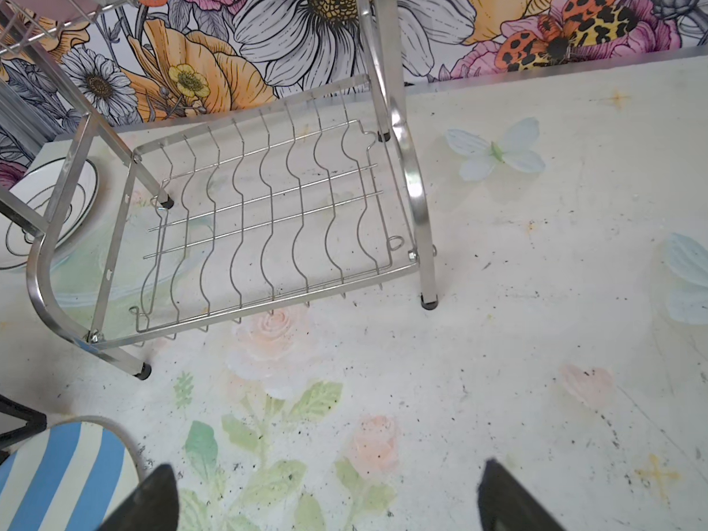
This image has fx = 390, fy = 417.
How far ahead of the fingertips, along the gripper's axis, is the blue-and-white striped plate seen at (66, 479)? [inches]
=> 7.0 inches
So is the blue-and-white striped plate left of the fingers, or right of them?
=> left
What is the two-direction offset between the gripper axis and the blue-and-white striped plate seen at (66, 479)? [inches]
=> 9.9 inches to the left, 9.9 inches down
